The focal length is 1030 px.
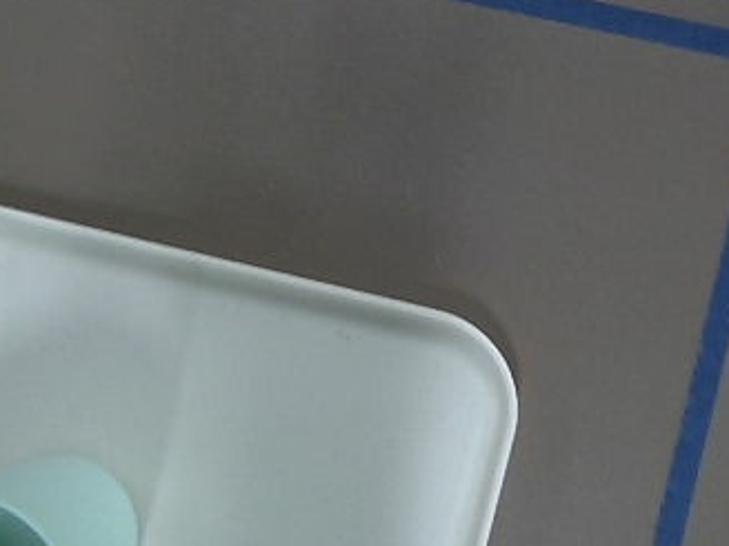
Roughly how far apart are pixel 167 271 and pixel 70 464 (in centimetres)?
7.7

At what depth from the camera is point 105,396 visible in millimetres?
376

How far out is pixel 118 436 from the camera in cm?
37.7

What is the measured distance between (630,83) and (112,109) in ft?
0.608

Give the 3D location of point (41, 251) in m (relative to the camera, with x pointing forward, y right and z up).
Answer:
(0.376, -0.115, 0.008)

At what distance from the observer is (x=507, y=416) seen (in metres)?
0.356

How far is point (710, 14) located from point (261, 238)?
0.583 ft

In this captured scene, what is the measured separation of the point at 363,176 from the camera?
0.365 meters

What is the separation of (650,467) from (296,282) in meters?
0.140

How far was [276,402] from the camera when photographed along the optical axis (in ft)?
1.213

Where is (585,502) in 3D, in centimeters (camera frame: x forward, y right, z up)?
(36.3, 7.8, -8.1)

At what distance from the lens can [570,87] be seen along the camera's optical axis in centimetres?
35.5

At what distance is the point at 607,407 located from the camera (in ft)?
1.183

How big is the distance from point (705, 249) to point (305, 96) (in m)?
0.152

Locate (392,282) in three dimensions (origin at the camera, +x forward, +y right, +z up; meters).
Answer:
(0.366, 0.010, -0.003)

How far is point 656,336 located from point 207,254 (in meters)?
0.162

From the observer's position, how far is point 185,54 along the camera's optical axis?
14.55 inches

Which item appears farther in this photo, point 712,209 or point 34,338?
point 34,338

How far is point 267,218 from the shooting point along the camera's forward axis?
1.213 ft
